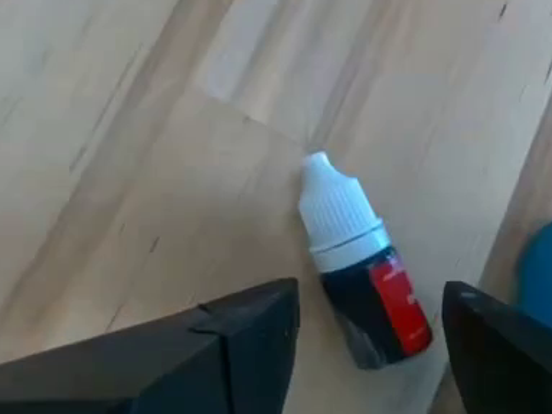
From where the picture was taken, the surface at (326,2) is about 4.1 inches away.
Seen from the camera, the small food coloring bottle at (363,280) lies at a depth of 3.7 inches.
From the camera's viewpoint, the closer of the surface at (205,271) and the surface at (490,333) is the surface at (490,333).
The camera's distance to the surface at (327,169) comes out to 3.9 inches.
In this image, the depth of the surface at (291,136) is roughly 4.0 inches.
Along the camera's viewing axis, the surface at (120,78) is 3.8 inches out.
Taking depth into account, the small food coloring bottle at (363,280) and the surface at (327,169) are 1.0 inches apart.
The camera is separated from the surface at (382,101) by 4.1 inches.
